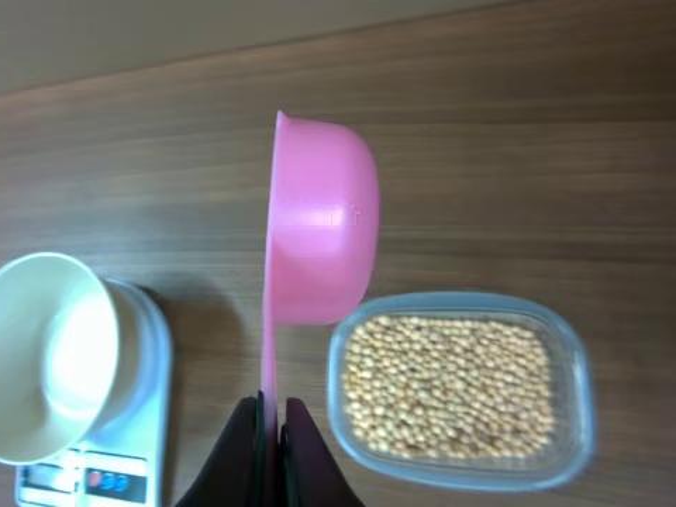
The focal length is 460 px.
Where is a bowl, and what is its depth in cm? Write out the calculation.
Location: (535, 472)
Opposite edges: (327, 391), (590, 391)
Apparent size = 590 − 327 = 263 px
Real size ≈ 16.0 cm
Distance = focal length × real size ÷ apparent size = 460 × 16.0 ÷ 263 = 28.0 cm
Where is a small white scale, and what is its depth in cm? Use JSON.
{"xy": [103, 473], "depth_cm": 41.0}
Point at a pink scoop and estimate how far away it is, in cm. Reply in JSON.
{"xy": [326, 202], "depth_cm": 12.8}
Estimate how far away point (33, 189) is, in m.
0.55
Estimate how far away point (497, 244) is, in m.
0.38
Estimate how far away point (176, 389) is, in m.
0.43
